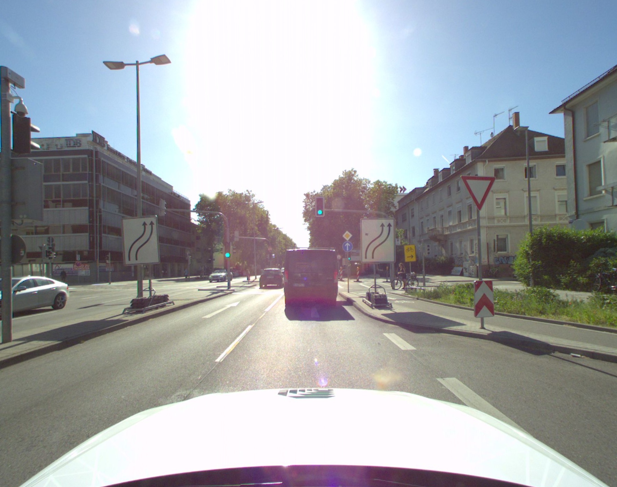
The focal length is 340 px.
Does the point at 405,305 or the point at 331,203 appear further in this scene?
the point at 331,203

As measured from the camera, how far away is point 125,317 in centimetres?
908

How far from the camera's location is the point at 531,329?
7.37m

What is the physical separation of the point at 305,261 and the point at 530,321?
273 inches

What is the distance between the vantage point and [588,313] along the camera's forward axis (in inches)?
324

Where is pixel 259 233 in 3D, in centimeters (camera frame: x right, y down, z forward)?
(-1158, -224, 7860)

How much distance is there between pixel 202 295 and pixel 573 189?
77.9ft

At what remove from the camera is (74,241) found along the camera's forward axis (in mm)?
41698

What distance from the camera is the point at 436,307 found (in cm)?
1163

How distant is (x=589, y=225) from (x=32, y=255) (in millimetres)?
55915

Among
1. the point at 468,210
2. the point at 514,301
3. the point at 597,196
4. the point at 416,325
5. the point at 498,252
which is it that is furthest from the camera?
the point at 468,210

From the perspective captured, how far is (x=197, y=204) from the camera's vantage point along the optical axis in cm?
7668

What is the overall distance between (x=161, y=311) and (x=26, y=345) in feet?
16.2

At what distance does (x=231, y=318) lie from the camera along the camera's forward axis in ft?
31.4

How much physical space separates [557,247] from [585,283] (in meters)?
2.76

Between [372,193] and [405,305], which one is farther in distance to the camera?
[372,193]

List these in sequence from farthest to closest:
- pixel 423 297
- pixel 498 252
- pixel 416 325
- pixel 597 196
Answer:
pixel 498 252, pixel 597 196, pixel 423 297, pixel 416 325

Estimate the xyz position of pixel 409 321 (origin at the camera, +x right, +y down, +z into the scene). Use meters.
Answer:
(2.49, 1.92, 8.34)

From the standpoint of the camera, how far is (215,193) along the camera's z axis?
7538 centimetres

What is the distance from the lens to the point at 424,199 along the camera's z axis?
50.8 meters

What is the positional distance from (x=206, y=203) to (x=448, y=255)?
1884 inches

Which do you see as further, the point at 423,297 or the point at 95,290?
the point at 95,290

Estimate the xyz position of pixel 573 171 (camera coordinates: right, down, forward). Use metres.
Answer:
(16.85, -4.51, 22.20)
